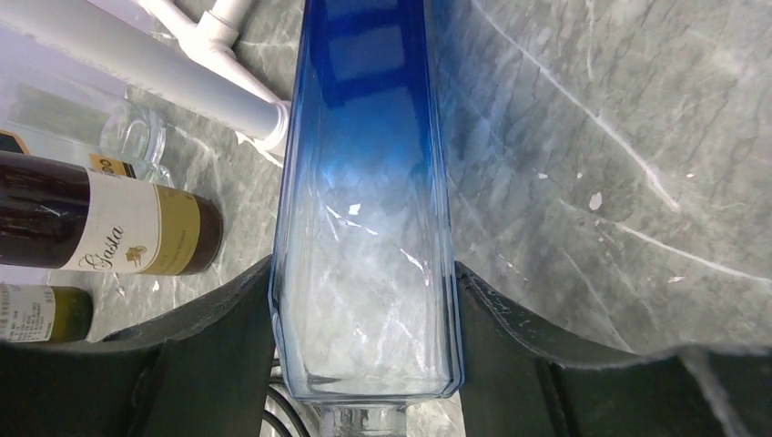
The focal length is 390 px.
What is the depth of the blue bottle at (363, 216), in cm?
13.3
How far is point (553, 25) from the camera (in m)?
0.215
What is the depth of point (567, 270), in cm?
19.0
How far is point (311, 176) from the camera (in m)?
0.140
